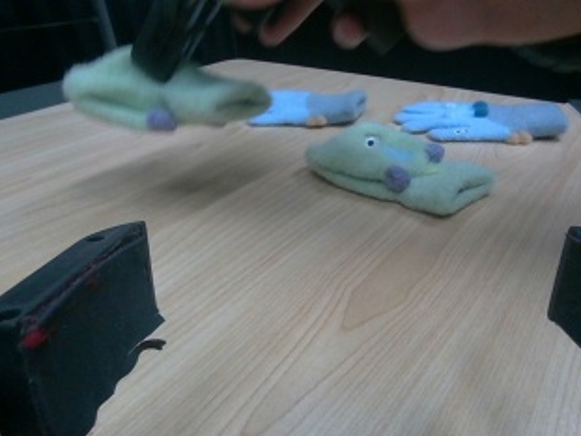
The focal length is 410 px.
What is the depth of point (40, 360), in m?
0.06
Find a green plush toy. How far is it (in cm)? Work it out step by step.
Location: (376, 159)
Opposite edges: (323, 143), (482, 196)
Size in the image = √((482 − 323)² + (196 − 143)²) = 168 px
Real size ≈ 11.2 cm
Distance from the camera = focal length × real size ÷ size in the image = 410 × 11.2 ÷ 168 = 27.3 cm
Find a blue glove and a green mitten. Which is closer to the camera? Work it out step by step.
Blue glove: pixel (454, 122), depth ≈ 35.0 cm
Green mitten: pixel (111, 90), depth ≈ 23.2 cm
Comparison: 23.2 < 35.0
Closer: green mitten
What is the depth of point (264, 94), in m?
0.24
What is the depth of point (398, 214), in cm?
24.8
